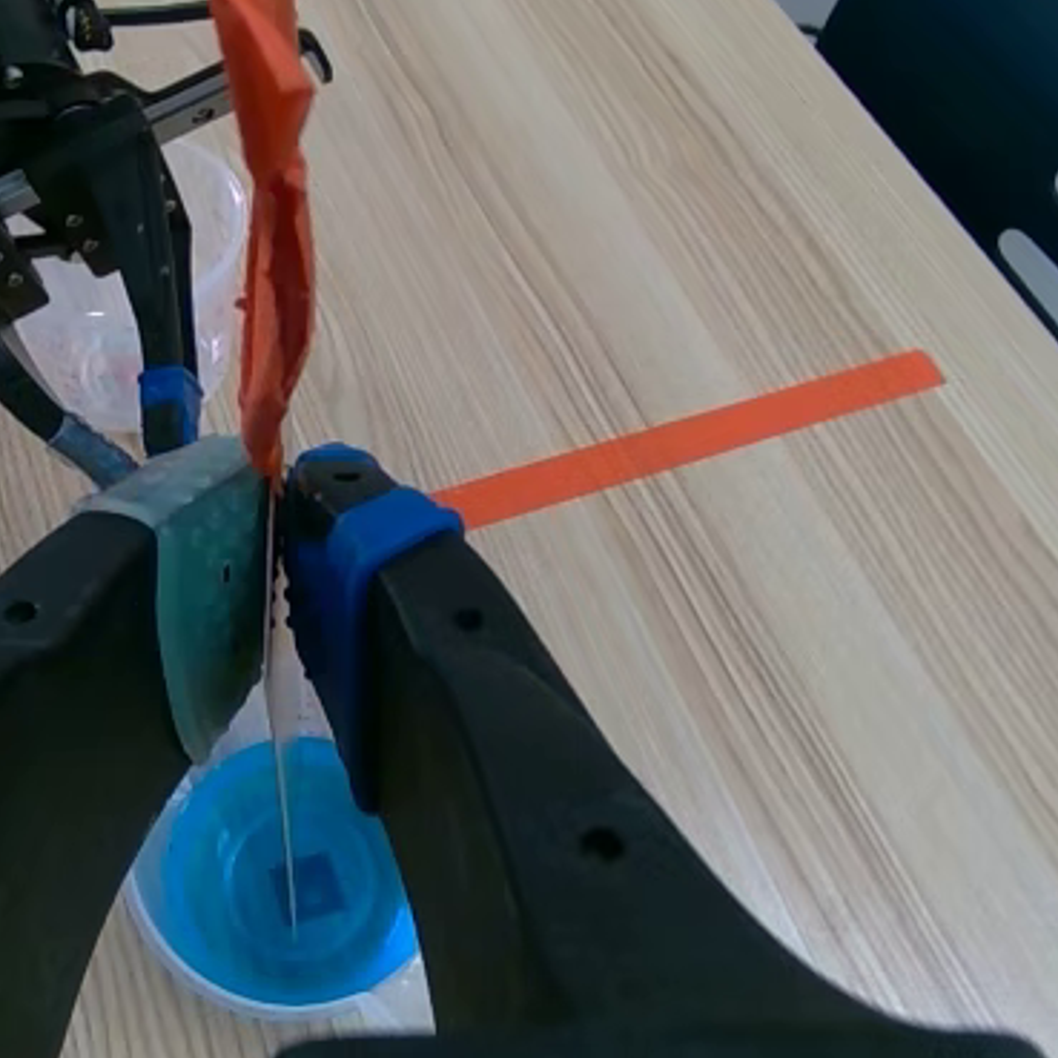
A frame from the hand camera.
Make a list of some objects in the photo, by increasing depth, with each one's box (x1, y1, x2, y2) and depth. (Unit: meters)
1. clear plastic cup: [126, 691, 433, 1032]; 0.349 m
2. clear plastic cup: [17, 140, 249, 433]; 0.462 m

